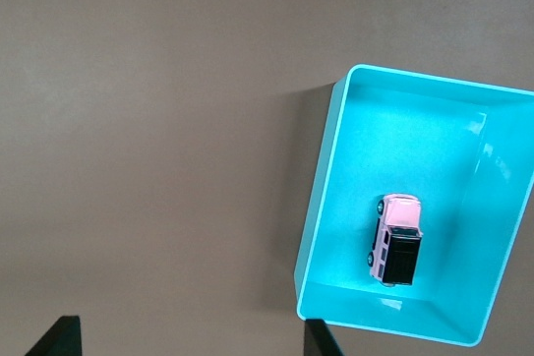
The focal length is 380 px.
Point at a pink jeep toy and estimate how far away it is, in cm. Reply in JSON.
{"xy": [392, 258], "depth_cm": 51.4}
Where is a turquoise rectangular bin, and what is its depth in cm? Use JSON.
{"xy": [447, 142], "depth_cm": 53.0}
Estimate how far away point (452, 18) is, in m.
0.501
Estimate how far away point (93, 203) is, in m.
0.572
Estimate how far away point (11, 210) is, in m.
0.580
